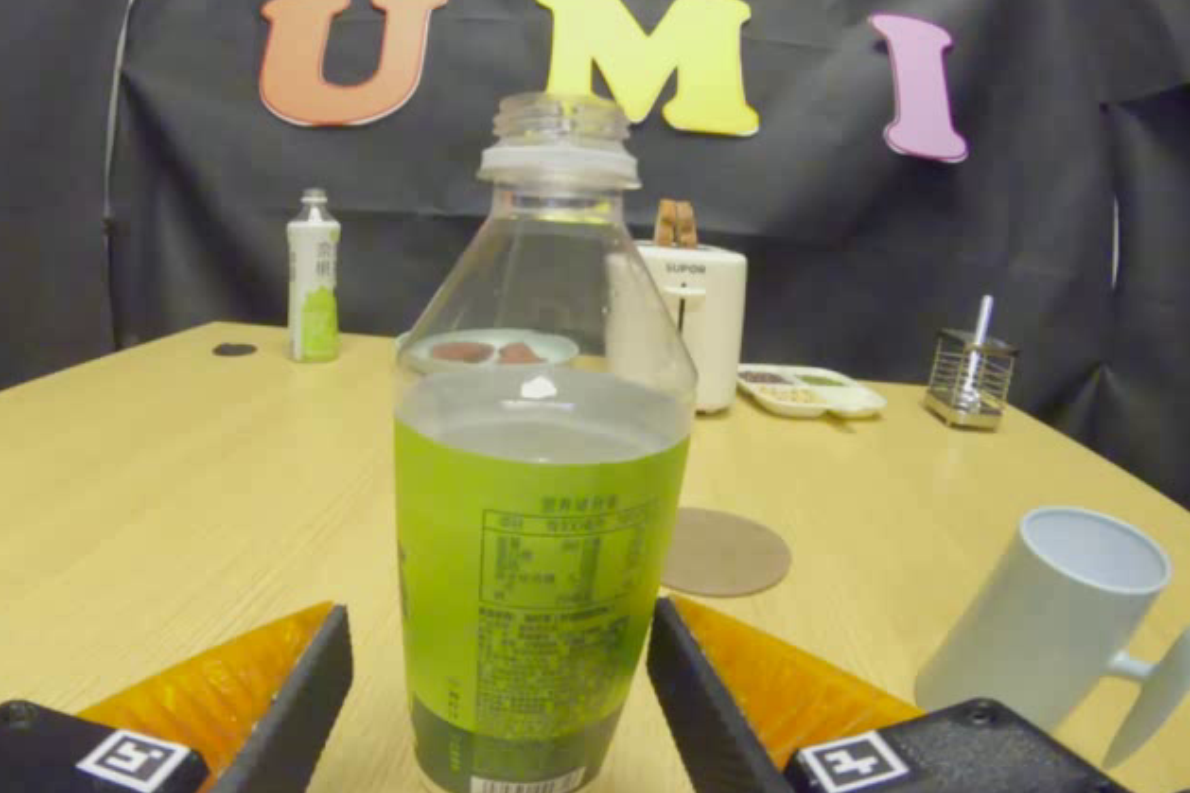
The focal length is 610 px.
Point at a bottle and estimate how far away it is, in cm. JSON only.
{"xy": [540, 360], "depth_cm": 10.6}
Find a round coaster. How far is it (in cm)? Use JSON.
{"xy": [725, 563], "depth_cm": 28.6}
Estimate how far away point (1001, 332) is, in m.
0.755
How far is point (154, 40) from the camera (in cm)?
76.3
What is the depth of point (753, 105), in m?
0.752
